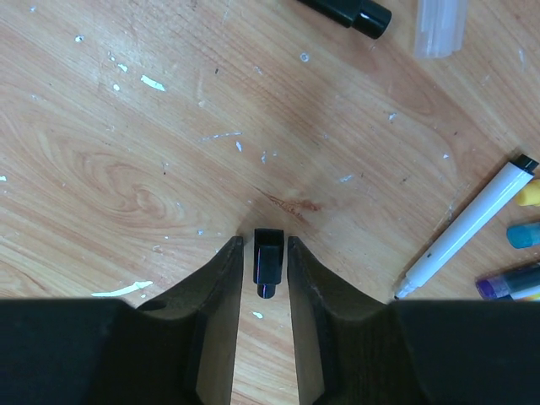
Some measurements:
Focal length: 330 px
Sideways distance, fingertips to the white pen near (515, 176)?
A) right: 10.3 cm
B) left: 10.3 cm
A
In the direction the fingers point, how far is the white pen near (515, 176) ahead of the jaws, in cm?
0.7 cm
